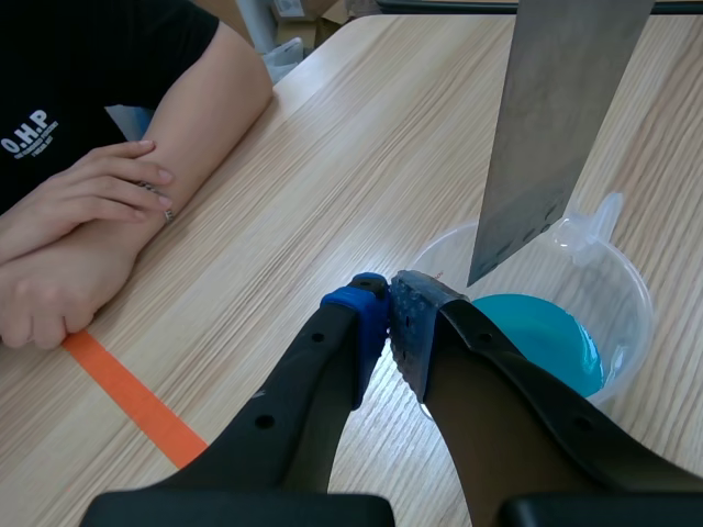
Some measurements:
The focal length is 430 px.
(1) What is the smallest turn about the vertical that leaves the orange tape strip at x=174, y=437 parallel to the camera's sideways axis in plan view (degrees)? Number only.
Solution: 37
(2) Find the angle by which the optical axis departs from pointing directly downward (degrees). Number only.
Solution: 42
